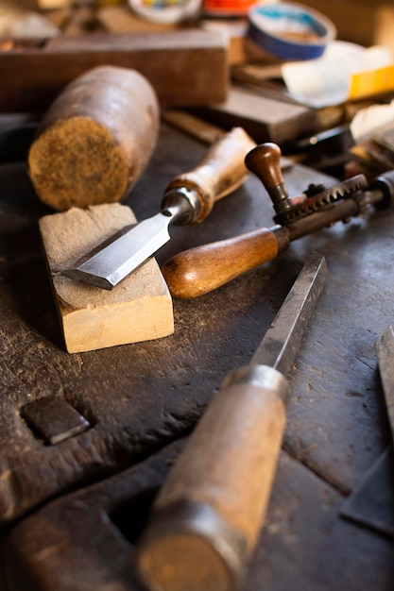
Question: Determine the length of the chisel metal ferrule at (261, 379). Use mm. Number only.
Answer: 34

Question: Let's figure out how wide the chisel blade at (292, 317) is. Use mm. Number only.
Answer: 20

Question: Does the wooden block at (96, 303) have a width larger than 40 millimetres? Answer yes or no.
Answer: yes

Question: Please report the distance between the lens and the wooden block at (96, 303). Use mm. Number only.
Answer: 629

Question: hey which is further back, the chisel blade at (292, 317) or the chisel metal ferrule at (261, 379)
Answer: chisel blade

